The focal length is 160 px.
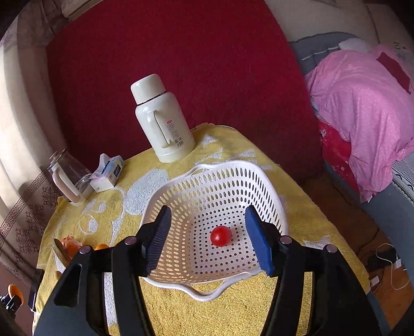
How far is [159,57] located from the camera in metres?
0.788

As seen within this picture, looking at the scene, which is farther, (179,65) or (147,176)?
(179,65)

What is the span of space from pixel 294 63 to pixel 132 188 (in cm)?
118.4

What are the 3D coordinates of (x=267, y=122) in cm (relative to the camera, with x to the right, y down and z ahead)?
(38.1, -28.5, 94.2)

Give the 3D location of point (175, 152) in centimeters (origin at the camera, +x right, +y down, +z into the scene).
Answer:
(-8.5, -4.2, 44.2)

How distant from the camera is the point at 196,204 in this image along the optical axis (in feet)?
0.851

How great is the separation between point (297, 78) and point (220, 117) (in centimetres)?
61.2

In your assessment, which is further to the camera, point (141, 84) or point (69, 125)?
point (69, 125)

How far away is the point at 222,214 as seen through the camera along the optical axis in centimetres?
25.0

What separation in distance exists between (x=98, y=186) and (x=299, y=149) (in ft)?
3.811

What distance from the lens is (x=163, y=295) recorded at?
164 mm

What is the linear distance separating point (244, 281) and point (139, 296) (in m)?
0.158

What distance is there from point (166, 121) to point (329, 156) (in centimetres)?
110.3

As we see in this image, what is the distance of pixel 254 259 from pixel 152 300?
15.2cm

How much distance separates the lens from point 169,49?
774mm

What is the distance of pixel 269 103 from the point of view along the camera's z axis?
90.2 centimetres

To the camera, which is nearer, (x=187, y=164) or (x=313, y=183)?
(x=187, y=164)

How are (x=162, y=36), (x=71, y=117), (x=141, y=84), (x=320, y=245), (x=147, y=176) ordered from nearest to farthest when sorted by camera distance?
(x=320, y=245)
(x=141, y=84)
(x=147, y=176)
(x=162, y=36)
(x=71, y=117)

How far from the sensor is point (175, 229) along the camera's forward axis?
0.236 m

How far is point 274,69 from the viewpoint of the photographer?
2.737 feet

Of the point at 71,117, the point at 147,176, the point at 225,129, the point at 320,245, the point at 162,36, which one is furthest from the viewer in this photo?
the point at 71,117

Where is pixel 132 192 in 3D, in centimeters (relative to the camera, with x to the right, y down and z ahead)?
(-19.6, 6.2, 39.3)

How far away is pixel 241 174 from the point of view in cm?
23.5
